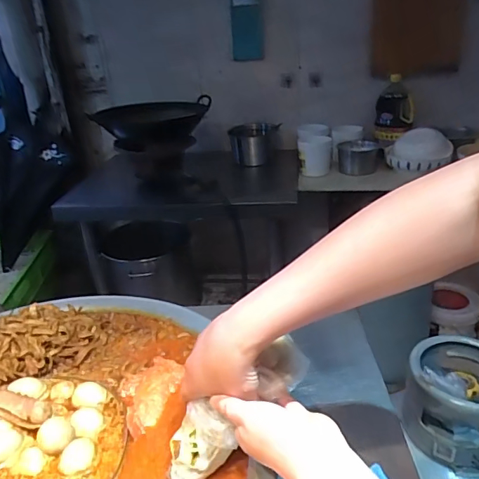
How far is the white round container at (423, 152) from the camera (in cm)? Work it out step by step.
Edge pixels: (384, 150), (453, 150)
Physical span ~ 24.6 cm
Span in the image = 453 - 384 = 69 px
Focal length ~ 450 px
Depth = focal length * physical span / span in the image = 450 * 24.6 / 69 = 160.4 cm
